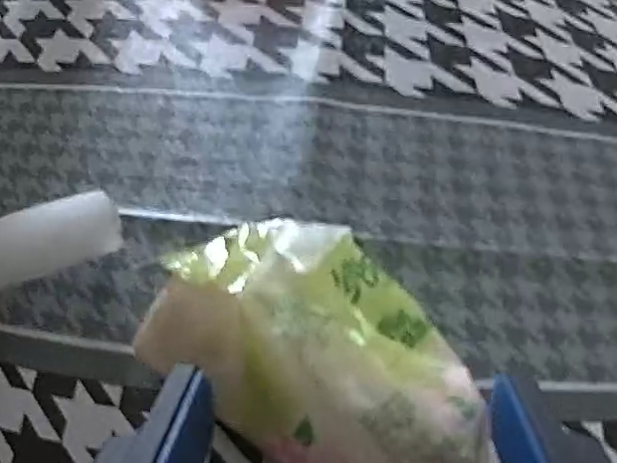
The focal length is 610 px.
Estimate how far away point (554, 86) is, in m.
0.236
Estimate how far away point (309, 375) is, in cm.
11.6
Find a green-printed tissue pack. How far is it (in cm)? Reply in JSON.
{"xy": [329, 369], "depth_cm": 11.6}
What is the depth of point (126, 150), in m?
0.190
